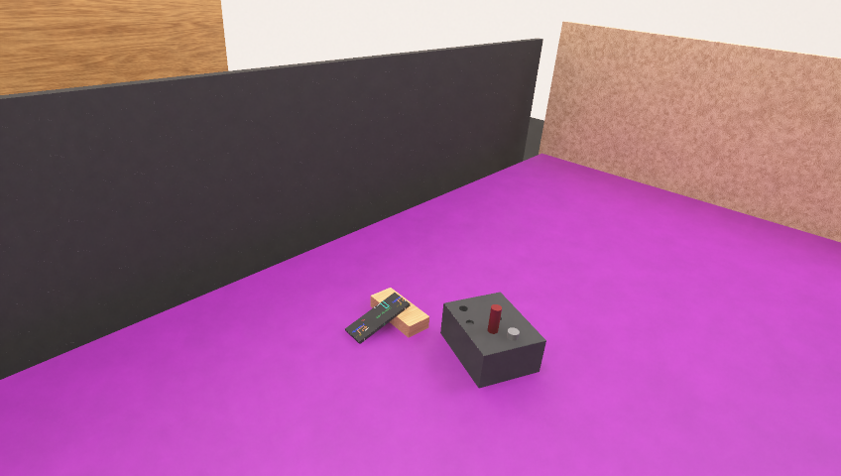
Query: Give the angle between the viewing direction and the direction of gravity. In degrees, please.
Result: 62
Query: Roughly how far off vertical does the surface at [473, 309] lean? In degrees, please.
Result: 89
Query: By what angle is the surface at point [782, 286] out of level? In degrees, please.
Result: 0
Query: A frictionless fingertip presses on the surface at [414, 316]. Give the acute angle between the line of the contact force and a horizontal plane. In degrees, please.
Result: 89
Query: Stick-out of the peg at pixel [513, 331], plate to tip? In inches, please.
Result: 0.4
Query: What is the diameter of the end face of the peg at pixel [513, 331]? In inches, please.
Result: 0.7
